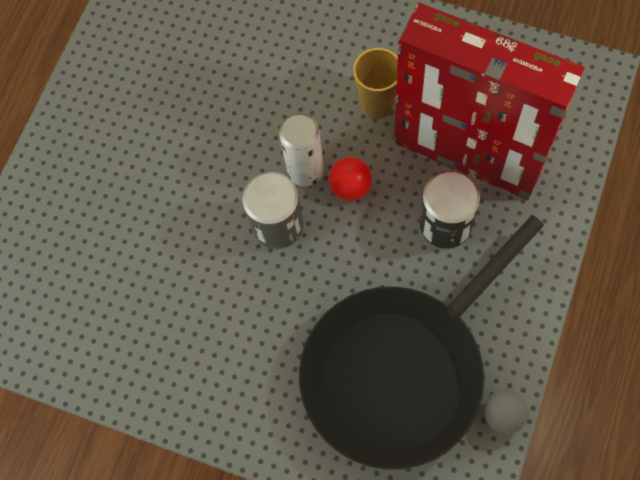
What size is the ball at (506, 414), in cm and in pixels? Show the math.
Actual size ≈ 5.5 cm
Edges: (506, 389), (506, 433)
Apparent size = 433 − 389 = 44 px
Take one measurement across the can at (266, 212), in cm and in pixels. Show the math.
Actual size ≈ 7.1 cm
Edges: (248, 219), (299, 202)
Apparent size = √((299 − 248)² + (219 − 202)²) = 54 px
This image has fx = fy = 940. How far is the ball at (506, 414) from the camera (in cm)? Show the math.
Depth = focal length × actual size / apparent size = 940 × 5.5 / 44 = 117.5 cm
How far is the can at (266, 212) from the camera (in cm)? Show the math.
Depth = focal length × actual size / apparent size = 940 × 7.1 / 54 = 123.6 cm
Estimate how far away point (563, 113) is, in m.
1.087
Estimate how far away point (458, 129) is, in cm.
124.4
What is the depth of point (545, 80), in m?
1.083
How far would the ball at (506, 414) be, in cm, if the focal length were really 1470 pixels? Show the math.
Depth = focal length × actual size / apparent size = 1470 × 5.5 / 44 = 183.8 cm
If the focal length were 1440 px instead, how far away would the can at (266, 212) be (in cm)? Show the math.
Depth = focal length × actual size / apparent size = 1440 × 7.1 / 54 = 189.3 cm
